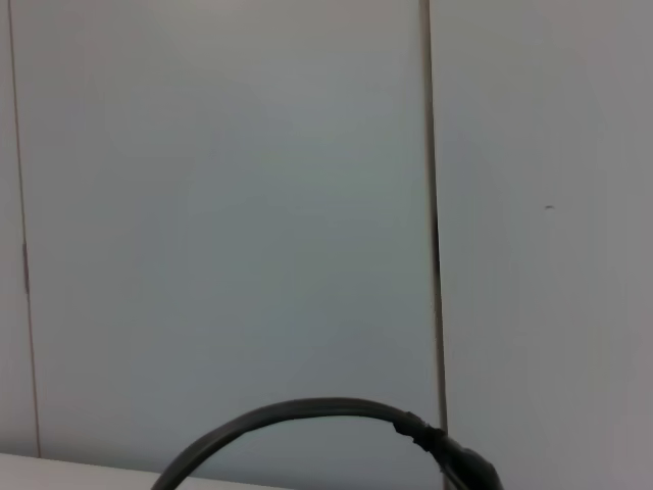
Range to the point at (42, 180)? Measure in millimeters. 561
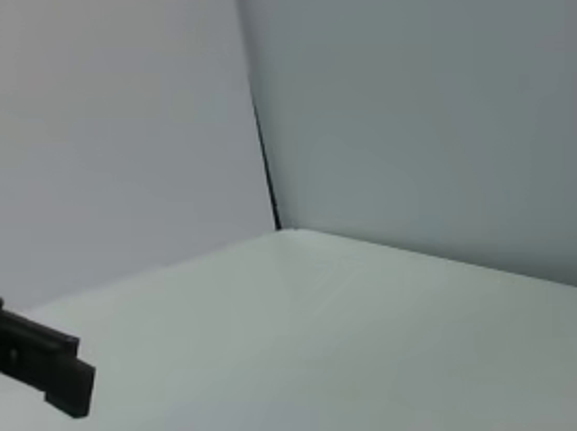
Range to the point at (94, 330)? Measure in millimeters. 862
